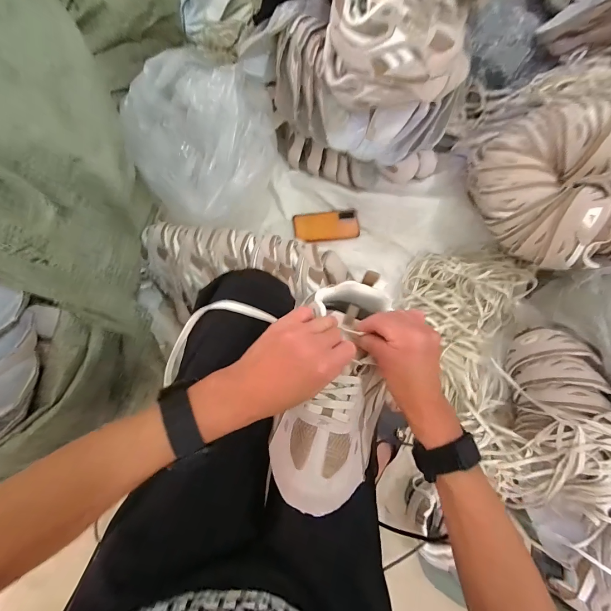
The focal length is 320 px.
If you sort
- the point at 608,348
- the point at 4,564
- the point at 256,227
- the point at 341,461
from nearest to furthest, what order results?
the point at 4,564, the point at 341,461, the point at 608,348, the point at 256,227

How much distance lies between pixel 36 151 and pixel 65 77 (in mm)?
110

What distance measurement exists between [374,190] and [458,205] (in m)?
0.21

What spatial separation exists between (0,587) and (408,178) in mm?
907

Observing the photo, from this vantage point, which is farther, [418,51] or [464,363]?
[464,363]

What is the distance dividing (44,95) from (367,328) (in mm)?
499

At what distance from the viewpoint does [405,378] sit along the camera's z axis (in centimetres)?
28.9

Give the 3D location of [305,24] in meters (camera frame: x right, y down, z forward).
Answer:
(0.001, -0.571, 0.647)

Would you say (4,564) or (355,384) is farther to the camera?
(355,384)

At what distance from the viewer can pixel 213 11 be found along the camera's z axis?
3.215 feet

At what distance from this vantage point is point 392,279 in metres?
0.77

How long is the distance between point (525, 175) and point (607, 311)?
0.985ft

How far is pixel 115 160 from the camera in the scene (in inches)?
17.89

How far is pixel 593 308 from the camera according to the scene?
60.4 centimetres

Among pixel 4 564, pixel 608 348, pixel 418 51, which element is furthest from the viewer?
pixel 608 348

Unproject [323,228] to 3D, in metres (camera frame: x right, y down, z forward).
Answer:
(0.047, -0.199, 0.821)

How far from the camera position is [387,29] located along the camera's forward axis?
0.49 m

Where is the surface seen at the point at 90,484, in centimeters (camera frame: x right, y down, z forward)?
(-14.0, 11.7, 20.7)

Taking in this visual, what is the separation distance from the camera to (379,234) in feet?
2.69

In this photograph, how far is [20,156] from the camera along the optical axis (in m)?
0.39

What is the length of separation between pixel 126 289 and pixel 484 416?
2.413ft

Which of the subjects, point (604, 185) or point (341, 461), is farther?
point (604, 185)

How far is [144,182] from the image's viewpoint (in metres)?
0.64
